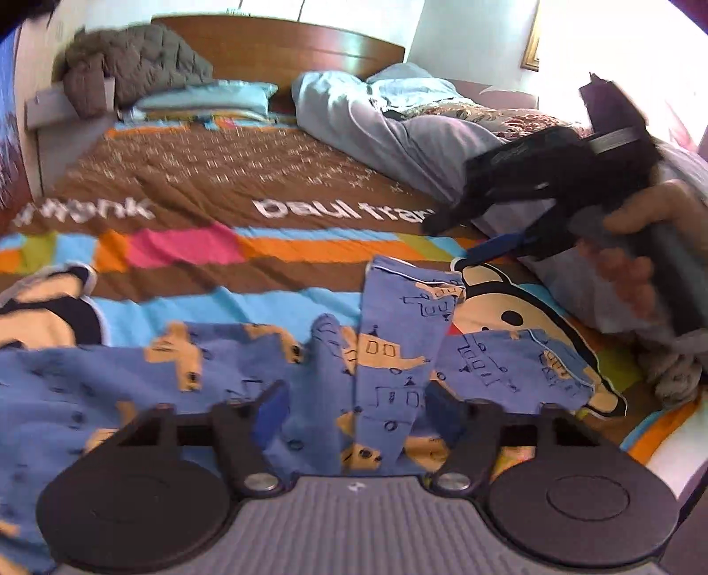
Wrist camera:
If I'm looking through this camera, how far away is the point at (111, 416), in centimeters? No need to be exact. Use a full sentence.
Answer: From the viewpoint of this photo, the point at (111, 416) is 15 centimeters away.
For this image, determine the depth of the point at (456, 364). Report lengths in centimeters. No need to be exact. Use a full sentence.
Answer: Along the camera's viewing axis, the point at (456, 364) is 32 centimeters out.
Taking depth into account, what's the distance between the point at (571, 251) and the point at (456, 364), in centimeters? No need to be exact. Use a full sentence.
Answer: The distance separating the point at (571, 251) and the point at (456, 364) is roughly 28 centimeters.
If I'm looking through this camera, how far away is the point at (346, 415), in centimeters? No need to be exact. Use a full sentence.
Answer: The depth of the point at (346, 415) is 22 centimeters.
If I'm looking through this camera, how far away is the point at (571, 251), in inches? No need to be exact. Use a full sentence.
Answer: The point at (571, 251) appears at a camera distance of 16 inches.
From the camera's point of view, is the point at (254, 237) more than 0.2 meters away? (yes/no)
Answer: Yes.
